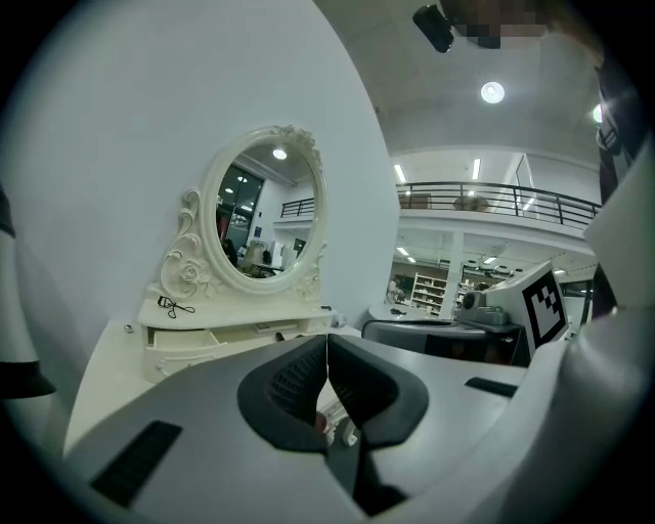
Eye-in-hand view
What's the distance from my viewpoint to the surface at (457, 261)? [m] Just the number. 2.85
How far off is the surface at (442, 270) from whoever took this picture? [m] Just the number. 4.11
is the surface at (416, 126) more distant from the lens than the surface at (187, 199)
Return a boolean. True
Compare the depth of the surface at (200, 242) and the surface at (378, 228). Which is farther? surface at (378, 228)
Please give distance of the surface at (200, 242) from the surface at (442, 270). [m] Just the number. 5.44
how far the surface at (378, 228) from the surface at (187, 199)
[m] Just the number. 1.39
